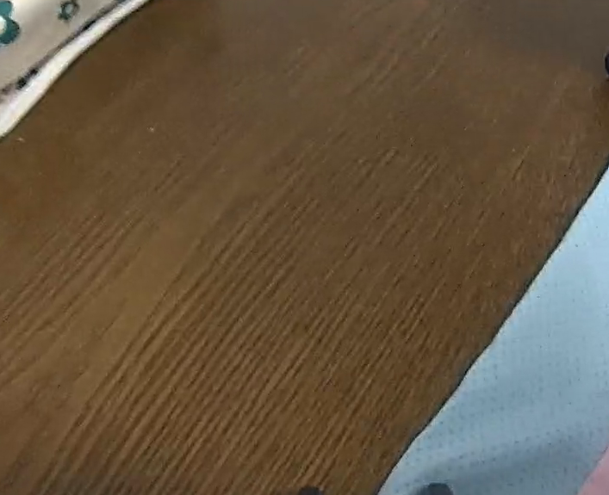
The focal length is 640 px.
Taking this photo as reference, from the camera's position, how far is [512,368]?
0.587 feet

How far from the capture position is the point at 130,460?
0.582 feet

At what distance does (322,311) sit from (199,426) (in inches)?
2.07

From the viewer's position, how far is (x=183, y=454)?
0.177m

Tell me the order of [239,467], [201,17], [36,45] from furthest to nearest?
1. [201,17]
2. [36,45]
3. [239,467]

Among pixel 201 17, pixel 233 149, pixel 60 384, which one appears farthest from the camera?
pixel 201 17

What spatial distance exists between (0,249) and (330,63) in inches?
6.20

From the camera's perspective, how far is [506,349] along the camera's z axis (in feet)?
0.600

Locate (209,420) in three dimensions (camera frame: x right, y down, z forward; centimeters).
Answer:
(-2.8, 5.0, 18.2)

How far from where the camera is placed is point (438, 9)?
0.298 meters

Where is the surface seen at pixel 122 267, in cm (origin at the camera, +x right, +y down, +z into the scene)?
(-6.4, 0.6, 22.0)

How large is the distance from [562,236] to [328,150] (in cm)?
9.2

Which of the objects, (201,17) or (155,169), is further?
(201,17)

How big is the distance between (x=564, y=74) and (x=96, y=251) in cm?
20.8

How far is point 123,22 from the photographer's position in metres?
0.317

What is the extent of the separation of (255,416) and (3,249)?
0.126 meters

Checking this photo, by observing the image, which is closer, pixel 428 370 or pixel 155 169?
pixel 428 370

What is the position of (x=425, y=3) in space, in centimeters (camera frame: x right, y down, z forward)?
(5.7, -12.4, 30.2)

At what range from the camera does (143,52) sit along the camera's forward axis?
29.7 centimetres

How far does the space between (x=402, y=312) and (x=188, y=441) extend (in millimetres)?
77

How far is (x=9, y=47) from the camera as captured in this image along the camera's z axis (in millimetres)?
260

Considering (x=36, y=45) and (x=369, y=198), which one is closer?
(x=369, y=198)

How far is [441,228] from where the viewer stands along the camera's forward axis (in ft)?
0.709
